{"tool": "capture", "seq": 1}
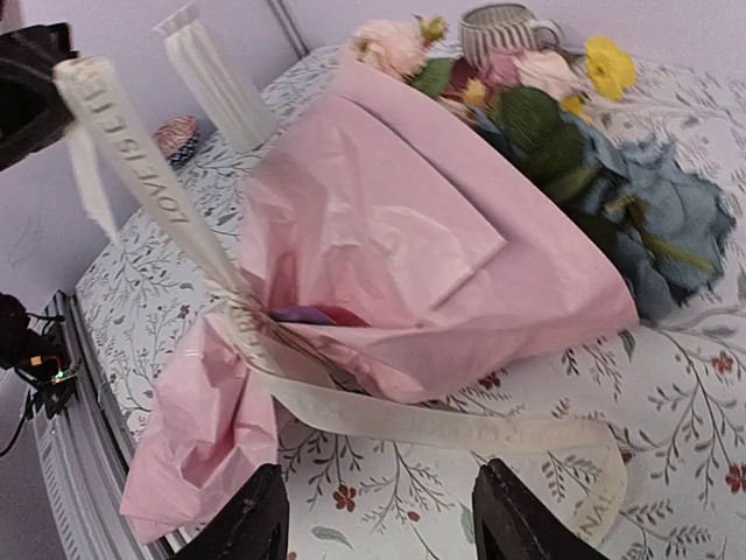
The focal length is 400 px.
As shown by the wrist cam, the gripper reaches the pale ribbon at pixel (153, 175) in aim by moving up.
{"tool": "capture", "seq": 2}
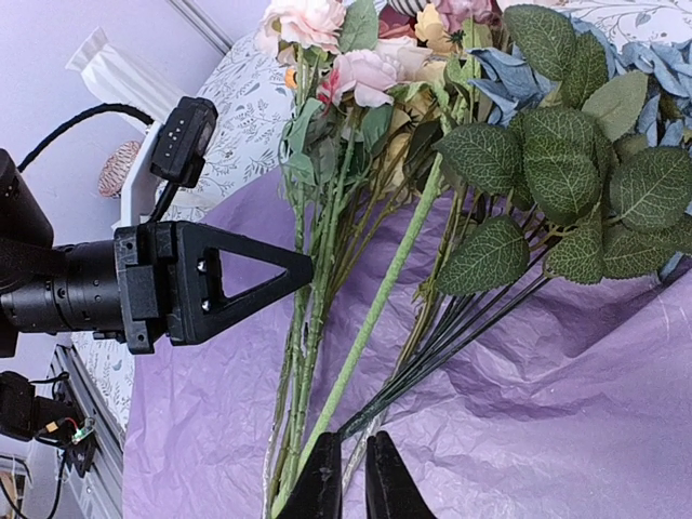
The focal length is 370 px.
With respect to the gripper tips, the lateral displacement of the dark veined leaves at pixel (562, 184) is nine centimetres to the right.
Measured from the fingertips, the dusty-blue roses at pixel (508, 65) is eighteen centimetres away.
